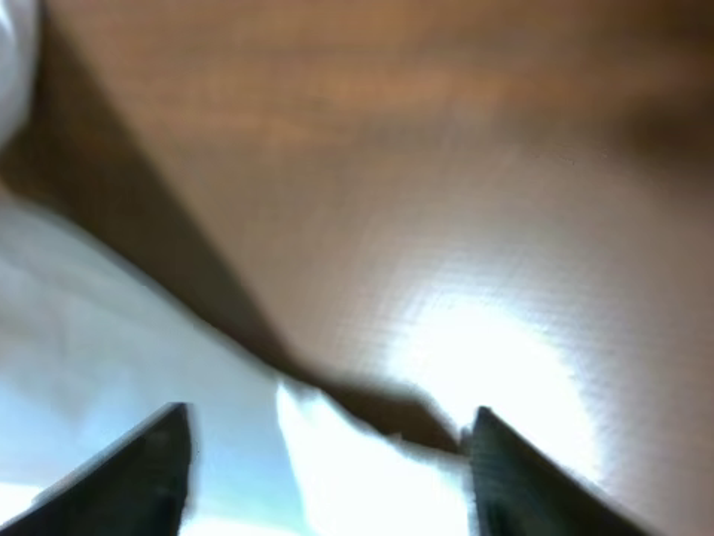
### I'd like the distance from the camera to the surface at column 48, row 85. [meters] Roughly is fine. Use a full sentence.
The surface at column 48, row 85 sits 0.26 m from the camera.

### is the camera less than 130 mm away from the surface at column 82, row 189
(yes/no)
no

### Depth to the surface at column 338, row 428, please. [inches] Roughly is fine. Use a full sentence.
The surface at column 338, row 428 lies at roughly 8 in from the camera.

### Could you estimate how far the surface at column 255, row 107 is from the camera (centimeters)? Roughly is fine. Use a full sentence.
In camera coordinates, the surface at column 255, row 107 has a depth of 20 cm.

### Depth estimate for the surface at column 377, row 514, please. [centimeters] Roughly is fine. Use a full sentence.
In this image, the depth of the surface at column 377, row 514 is roughly 21 cm.

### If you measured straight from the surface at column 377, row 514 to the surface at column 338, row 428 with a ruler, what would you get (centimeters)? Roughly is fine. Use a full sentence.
The 3D distance between the surface at column 377, row 514 and the surface at column 338, row 428 comes to 4 cm.

